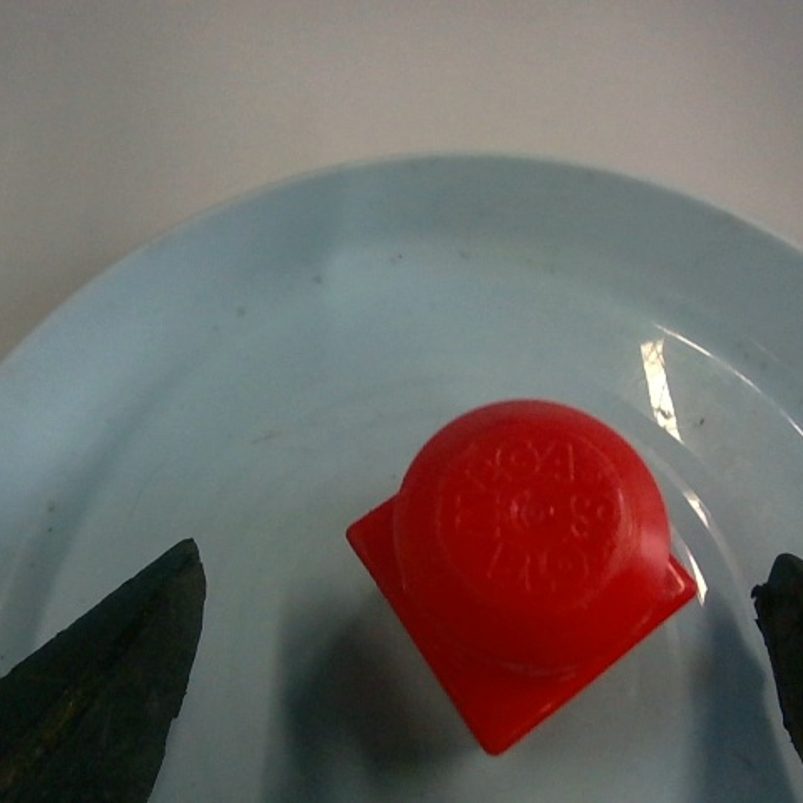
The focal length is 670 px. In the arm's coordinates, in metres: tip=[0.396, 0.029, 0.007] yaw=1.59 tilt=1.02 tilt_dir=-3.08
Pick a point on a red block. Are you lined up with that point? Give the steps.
Red block: at (527, 561)
Going straight down, the gripper lands at: (480, 566)
Error right in the image ≈ 0.005 m
Error up in the image ≈ -0.008 m
Image right, in the arm's axes = (cos(yaw), sin(yaw)) = (cos(1.59), sin(1.59)) = (-0.019, 1.000)
Image up, in the arm's axes = (-sin(yaw), cos(yaw)) = (-1.000, -0.019)
Move = error right × image right + error up × image up = 0.005 × (-0.019, 1.000) + (-0.008) × (-1.000, -0.019) = (0.008, 0.005) m
Goal = tip + move = (0.396, 0.029) + (0.008, 0.005) = (0.404, 0.034) m
Distance to move = √(0.008² + 0.005²) = 0.009 m
Lined up (within 0.02 m)? 0.009 < 0.02, so yes
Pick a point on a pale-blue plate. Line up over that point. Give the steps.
Pale-blue plate: at (208, 370)
Going straight down, the gripper lands at: (480, 566)
Error right in the image ≈ -0.052 m
Error up in the image ≈ 0.041 m
Image right, in the arm's axes = (cos(yaw), sin(yaw)) = (cos(1.59), sin(1.59)) = (-0.019, 1.000)
Image up, in the arm's axes = (-sin(yaw), cos(yaw)) = (-1.000, -0.019)
Move = error right × image right + error up × image up = -0.052 × (-0.019, 1.000) + 0.041 × (-1.000, -0.019) = (-0.040, -0.053) m
Goal = tip + move = (0.396, 0.029) + (-0.040, -0.053) = (0.356, -0.024) m
Distance to move = √((-0.040)² + (-0.053)²) = 0.066 m
Lined up to begin with (within 0.02 m)? 0.066 ≥ 0.02, so no
